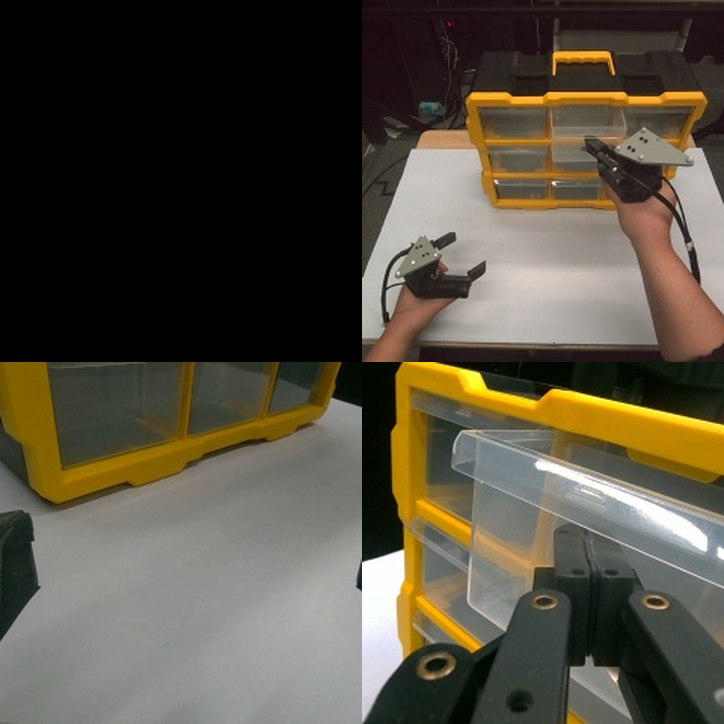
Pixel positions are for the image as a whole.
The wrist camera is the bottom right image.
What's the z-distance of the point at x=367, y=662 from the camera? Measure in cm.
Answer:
About 37.5 cm.
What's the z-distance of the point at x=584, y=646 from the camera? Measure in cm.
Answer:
About 8.6 cm.
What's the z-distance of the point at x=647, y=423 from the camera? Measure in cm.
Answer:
About 13.5 cm.
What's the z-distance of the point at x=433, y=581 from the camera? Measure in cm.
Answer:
About 28.6 cm.
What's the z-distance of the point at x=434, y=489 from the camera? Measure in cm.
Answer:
About 25.7 cm.
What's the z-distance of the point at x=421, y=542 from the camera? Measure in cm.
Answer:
About 25.9 cm.
